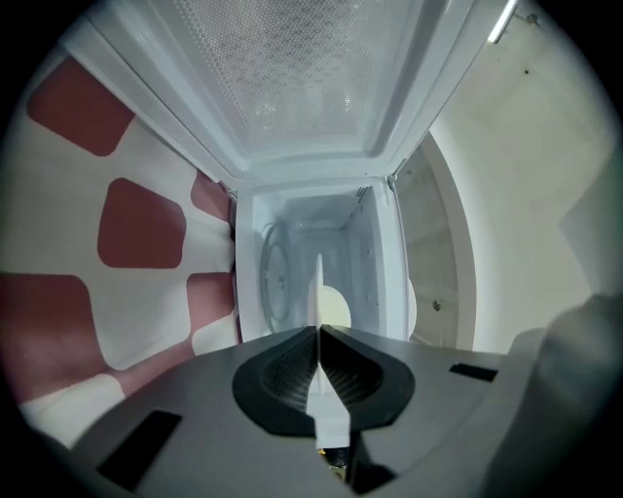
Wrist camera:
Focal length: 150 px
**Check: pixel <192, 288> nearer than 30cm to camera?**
Yes.

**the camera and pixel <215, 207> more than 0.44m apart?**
No.

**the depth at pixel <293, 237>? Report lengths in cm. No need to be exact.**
Around 44cm.

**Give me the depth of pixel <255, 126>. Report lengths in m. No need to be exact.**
Around 0.10m.

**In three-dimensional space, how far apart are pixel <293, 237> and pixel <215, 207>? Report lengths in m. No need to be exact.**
Around 0.28m.

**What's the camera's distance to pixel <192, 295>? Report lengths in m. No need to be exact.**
Around 0.13m.

